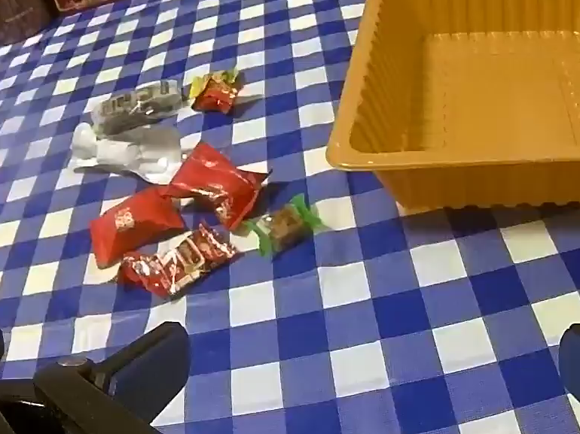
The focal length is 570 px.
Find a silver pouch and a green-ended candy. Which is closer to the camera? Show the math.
Silver pouch: at (125, 147), depth ≈ 41.7 cm
Green-ended candy: at (287, 230), depth ≈ 33.9 cm
Comparison: 33.9 < 41.7
Closer to the camera: green-ended candy
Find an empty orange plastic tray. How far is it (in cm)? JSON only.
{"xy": [362, 95], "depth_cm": 34.1}
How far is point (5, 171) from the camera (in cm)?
45.3
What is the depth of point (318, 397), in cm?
26.9
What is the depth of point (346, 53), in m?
0.500
